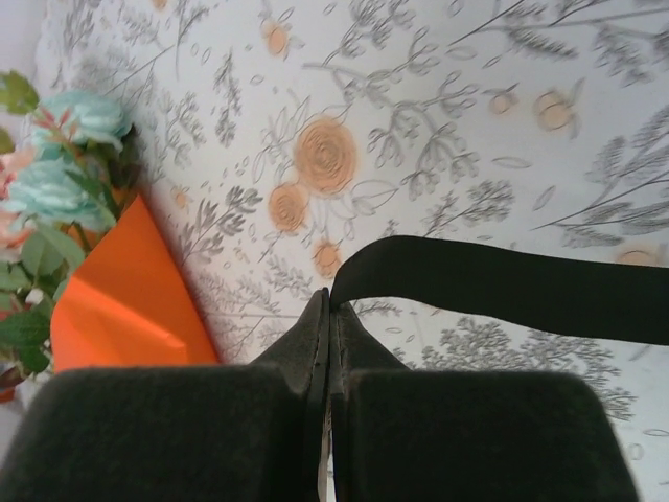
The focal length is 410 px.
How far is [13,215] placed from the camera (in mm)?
329

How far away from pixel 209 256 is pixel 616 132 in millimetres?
247

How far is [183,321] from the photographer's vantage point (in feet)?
0.96

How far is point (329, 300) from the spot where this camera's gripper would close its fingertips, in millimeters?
16

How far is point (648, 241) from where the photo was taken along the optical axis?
0.464 feet

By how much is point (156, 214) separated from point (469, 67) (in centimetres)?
25.6

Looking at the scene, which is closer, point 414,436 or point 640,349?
point 414,436

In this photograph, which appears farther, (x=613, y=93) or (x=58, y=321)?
(x=58, y=321)

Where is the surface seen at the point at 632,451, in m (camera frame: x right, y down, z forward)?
(0.117, 0.079, 0.160)

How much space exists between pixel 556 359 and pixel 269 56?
0.20m

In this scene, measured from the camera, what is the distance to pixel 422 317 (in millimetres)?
202

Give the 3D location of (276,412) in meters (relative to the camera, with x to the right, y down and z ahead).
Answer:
(-0.006, 0.015, 0.038)

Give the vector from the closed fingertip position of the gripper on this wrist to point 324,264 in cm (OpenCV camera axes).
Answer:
(-0.5, -1.1, 8.2)

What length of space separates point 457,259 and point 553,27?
0.09 meters

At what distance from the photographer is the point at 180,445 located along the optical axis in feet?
0.10

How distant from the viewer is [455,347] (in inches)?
7.71

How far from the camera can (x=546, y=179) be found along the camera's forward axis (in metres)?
0.16

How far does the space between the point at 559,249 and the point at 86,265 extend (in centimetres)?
27.5

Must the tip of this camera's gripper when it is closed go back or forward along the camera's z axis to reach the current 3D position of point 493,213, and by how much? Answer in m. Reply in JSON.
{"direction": "forward", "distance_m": 0.021}

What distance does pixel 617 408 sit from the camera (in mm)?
160

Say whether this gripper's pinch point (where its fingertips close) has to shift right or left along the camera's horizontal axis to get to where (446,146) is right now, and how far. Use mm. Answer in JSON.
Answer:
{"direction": "right", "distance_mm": 49}

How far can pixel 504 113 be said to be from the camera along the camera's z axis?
6.25 inches

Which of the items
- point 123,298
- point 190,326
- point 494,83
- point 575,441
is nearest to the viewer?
point 575,441

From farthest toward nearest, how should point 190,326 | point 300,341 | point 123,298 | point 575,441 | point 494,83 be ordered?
point 190,326 → point 123,298 → point 494,83 → point 300,341 → point 575,441

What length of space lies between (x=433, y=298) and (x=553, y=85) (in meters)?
0.10

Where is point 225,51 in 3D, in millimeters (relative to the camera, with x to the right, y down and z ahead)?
(-65, -115, 238)

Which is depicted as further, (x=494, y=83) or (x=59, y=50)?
(x=59, y=50)
